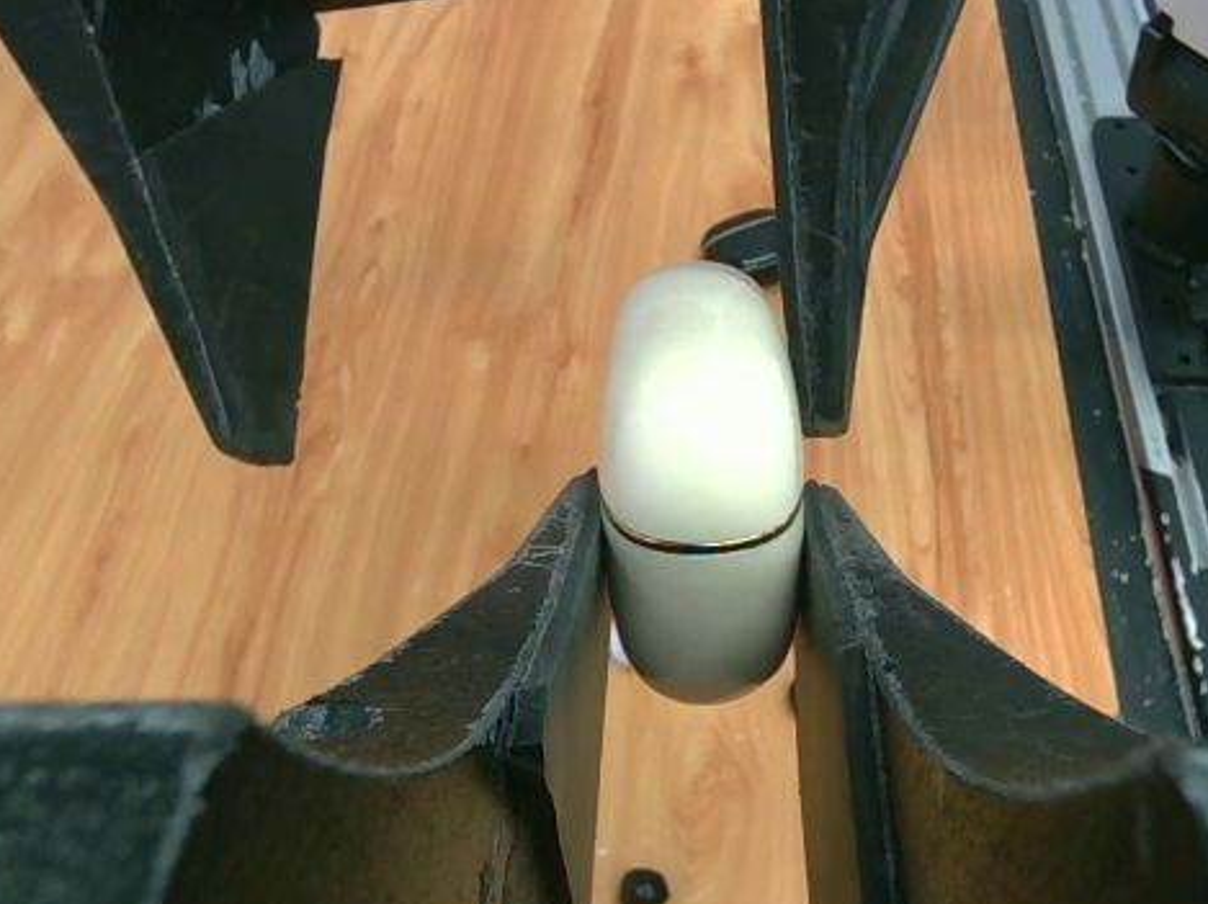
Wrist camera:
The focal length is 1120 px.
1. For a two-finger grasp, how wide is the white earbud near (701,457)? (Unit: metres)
0.021
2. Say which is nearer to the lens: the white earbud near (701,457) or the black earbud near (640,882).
white earbud
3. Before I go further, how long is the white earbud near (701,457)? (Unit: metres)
0.050
